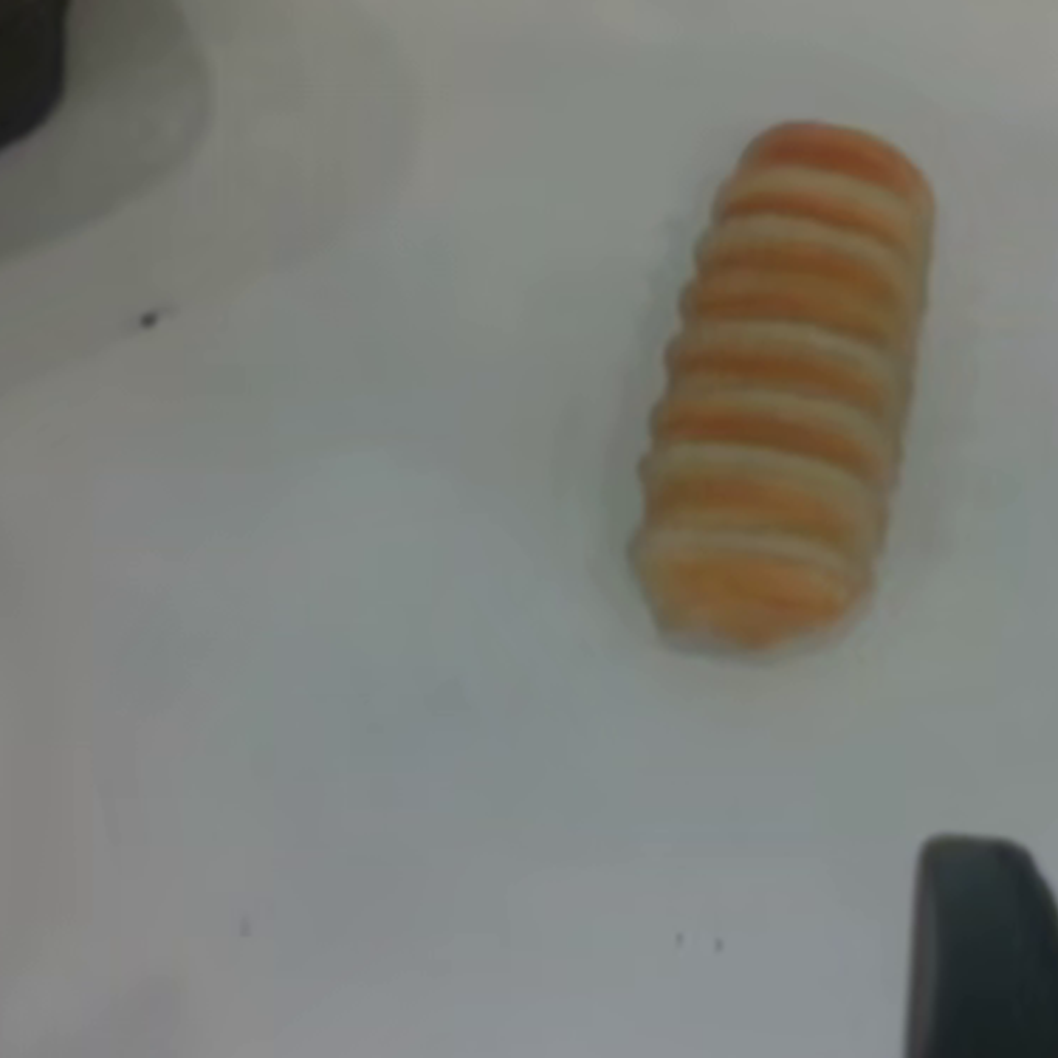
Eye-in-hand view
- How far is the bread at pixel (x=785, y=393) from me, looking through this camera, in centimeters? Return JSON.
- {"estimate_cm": 42.4}
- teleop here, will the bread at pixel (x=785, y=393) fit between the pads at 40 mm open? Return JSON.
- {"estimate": false}
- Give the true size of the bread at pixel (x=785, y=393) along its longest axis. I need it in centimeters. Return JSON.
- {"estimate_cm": 14.2}
